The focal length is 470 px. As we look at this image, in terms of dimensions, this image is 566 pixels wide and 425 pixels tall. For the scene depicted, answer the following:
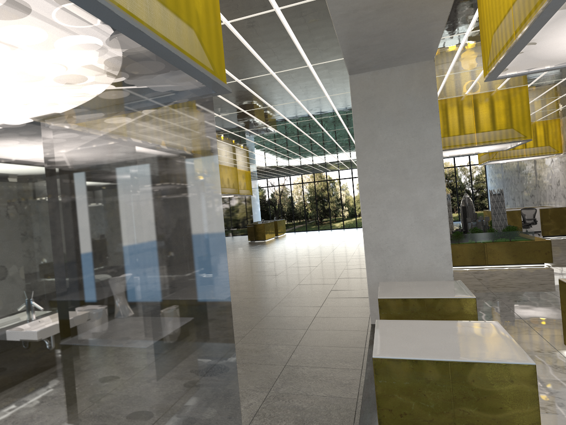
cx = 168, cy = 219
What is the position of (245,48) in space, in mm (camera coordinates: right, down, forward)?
(1568, -3430, 9489)

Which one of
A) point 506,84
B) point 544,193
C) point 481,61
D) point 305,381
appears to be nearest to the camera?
point 305,381

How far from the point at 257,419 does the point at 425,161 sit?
6.63 m

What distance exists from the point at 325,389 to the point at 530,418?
295 centimetres

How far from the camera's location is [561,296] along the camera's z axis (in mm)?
7449

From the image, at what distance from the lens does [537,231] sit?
26.7 meters

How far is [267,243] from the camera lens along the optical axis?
3638 centimetres

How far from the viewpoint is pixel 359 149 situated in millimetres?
10130

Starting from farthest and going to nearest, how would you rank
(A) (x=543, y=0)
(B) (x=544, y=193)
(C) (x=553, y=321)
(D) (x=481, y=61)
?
(B) (x=544, y=193) → (D) (x=481, y=61) → (C) (x=553, y=321) → (A) (x=543, y=0)

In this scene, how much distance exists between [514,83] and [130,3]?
645 inches

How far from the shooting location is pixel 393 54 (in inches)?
352

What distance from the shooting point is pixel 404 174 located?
9.79 m

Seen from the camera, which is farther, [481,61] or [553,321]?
[481,61]

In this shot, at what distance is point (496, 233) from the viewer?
16319 mm

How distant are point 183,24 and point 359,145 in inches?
294

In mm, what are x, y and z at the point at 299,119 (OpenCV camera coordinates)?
(4932, -3753, 17646)

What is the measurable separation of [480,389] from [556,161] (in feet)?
89.7

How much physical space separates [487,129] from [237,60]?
421 inches

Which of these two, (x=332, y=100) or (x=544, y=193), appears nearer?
(x=332, y=100)

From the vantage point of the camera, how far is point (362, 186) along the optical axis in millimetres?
10126

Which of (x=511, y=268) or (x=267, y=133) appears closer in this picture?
(x=511, y=268)

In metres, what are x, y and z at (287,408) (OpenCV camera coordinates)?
(1.58, 2.50, 6.27)

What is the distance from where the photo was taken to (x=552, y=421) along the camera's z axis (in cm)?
531
